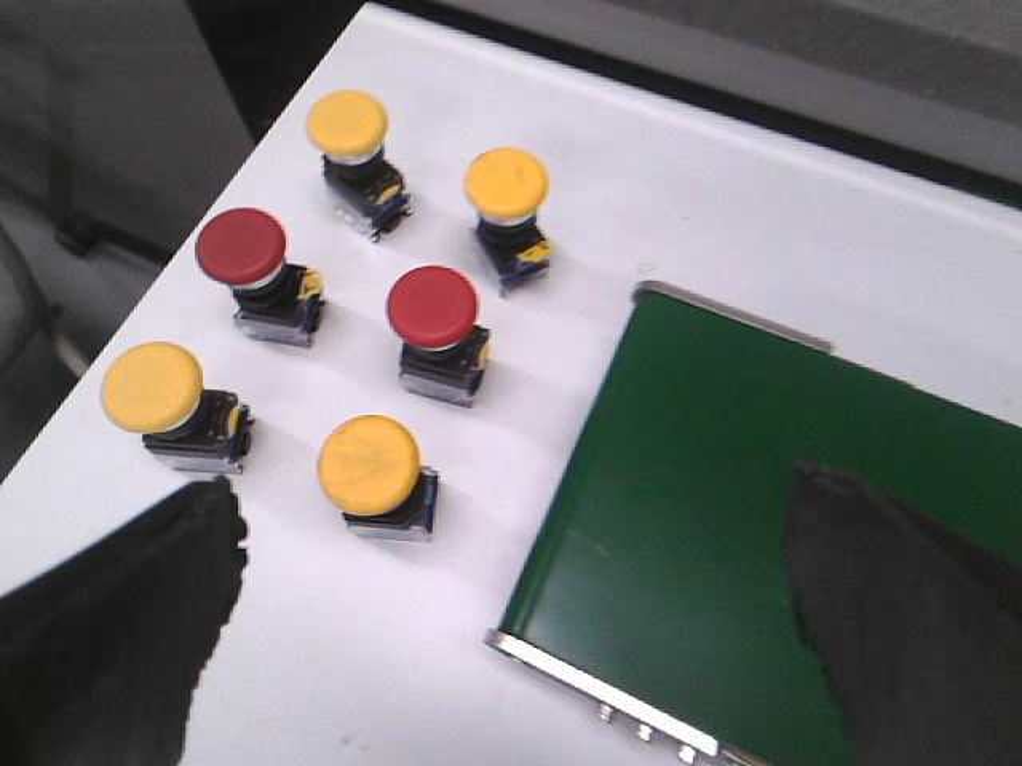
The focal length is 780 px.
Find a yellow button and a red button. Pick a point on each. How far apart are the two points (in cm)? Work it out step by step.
Yellow button: pixel (154, 382), depth ≈ 30.4 cm
Red button: pixel (431, 304), depth ≈ 31.9 cm
Offset in the image plane ≈ 11.0 cm
Depth offset = 31.9 - 30.4 = 1.5 cm
Straight-line distance = √(offset in the image plane² + depth offset²) = √(11.0² + 1.5²) = 11.1 cm
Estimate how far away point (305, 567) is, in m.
0.346
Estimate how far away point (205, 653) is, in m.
0.088
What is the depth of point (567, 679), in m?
0.261
